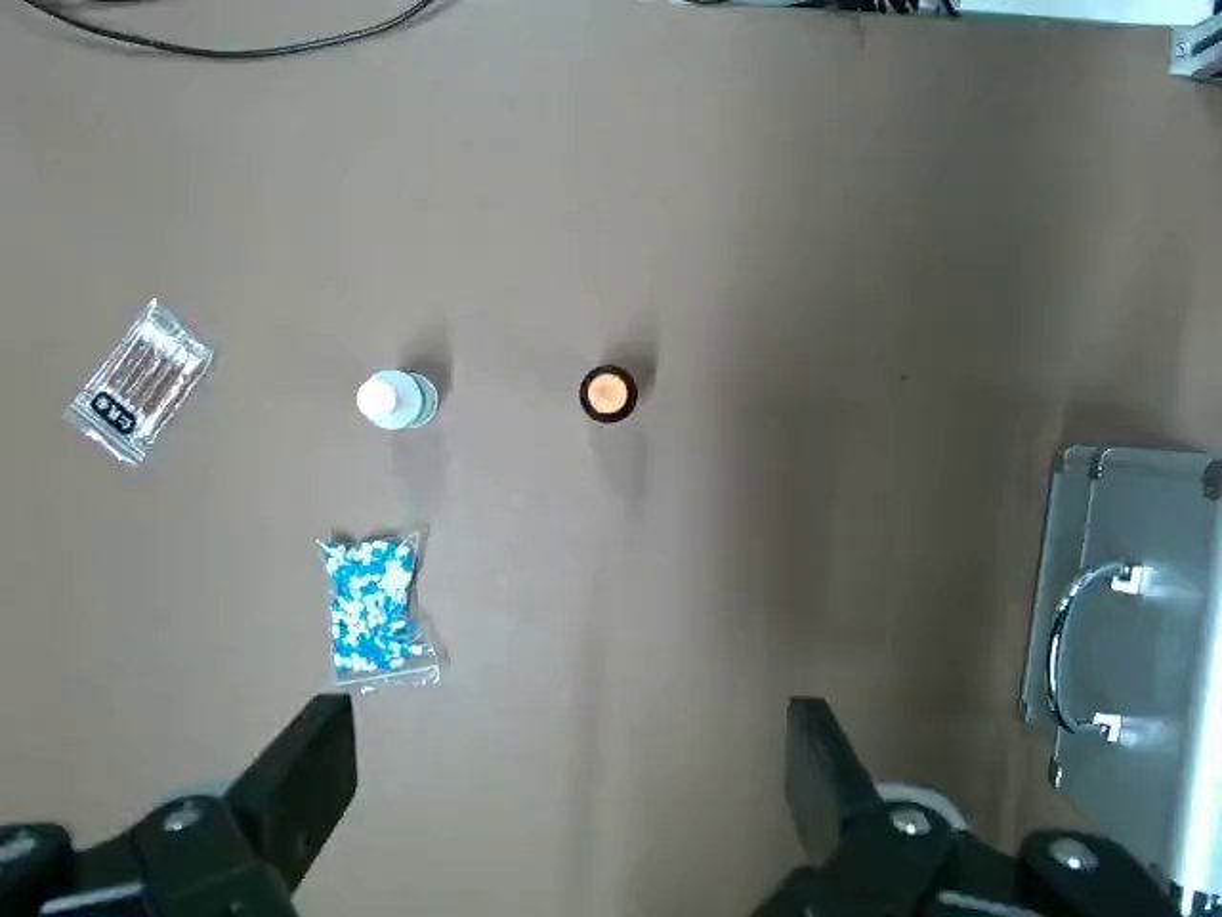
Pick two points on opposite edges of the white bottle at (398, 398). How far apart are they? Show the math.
Actual size ≈ 4.4 cm
Opposite edges: (398, 371), (398, 428)
Apparent size = 428 − 371 = 57 px
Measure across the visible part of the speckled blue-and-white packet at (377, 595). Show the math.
Actual size ≈ 12.7 cm
Opposite edges: (371, 542), (388, 682)
Apparent size = √((388 − 371)² + (682 − 542)²) = 141 px
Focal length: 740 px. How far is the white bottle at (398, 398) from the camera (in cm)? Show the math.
Depth = focal length × actual size / apparent size = 740 × 4.4 / 57 = 57.1 cm
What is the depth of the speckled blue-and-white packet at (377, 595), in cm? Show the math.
Depth = focal length × actual size / apparent size = 740 × 12.7 / 141 = 66.7 cm
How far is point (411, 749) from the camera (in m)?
0.664
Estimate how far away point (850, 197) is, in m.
0.624
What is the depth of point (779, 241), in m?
0.627
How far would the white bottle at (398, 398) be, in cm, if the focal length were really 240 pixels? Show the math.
Depth = focal length × actual size / apparent size = 240 × 4.4 / 57 = 18.5 cm
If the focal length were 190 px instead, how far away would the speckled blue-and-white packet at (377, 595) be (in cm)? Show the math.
Depth = focal length × actual size / apparent size = 190 × 12.7 / 141 = 17.1 cm
